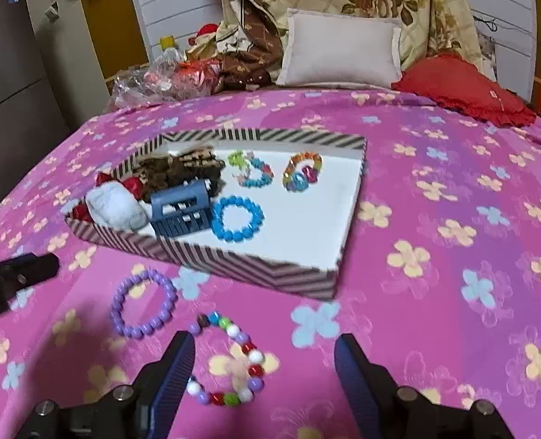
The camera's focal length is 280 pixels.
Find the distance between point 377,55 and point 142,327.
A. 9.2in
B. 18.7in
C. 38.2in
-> C
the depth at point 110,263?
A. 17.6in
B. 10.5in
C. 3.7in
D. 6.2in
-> B
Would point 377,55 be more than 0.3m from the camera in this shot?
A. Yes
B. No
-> A
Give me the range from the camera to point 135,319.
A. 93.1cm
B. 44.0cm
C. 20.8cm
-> C
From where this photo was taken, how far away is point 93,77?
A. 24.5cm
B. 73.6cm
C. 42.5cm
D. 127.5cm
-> D
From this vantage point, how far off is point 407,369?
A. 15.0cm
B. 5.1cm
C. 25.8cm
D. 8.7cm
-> A
